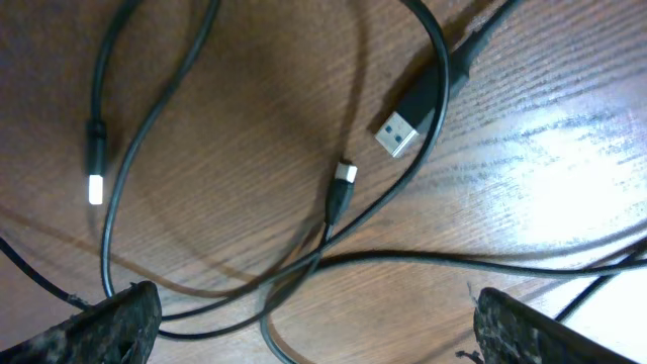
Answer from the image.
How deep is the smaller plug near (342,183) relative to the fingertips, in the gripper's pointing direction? ~5.6 centimeters
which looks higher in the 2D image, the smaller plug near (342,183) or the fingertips the smaller plug near (342,183)
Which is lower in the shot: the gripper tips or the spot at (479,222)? the gripper tips
